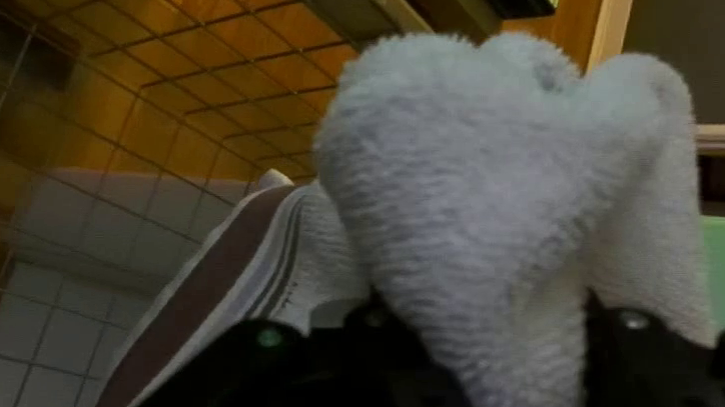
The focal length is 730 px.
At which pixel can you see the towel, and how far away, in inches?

(460,147), 4.7 inches

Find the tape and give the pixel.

I don't see the tape anywhere in the frame.

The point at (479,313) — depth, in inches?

4.5 inches

